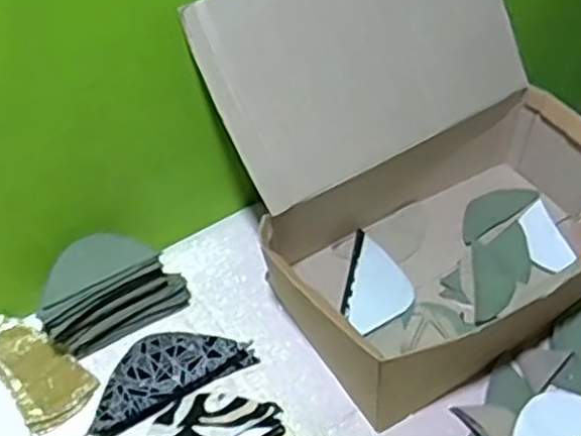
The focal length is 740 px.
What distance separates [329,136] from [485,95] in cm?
17.8

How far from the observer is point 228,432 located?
0.546 meters

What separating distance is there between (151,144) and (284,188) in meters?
0.134

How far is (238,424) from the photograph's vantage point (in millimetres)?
550

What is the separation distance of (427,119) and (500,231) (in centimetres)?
13.7

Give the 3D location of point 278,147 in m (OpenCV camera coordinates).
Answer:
(-0.010, -0.061, 0.666)

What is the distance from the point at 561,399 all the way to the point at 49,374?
0.455 m

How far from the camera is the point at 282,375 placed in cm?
66.7

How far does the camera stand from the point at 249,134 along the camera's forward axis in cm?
65.1

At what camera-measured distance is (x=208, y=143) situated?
728 millimetres

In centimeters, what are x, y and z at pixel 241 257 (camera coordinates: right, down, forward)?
(-5.1, 4.3, 76.9)

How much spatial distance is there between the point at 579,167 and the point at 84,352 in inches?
20.17

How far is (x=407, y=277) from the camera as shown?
725 mm

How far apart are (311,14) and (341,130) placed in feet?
0.348

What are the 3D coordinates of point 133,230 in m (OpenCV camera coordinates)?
(-0.155, 0.014, 0.736)

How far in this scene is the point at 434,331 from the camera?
644 millimetres

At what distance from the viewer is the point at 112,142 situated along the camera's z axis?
0.673m

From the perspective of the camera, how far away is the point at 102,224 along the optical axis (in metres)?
0.714
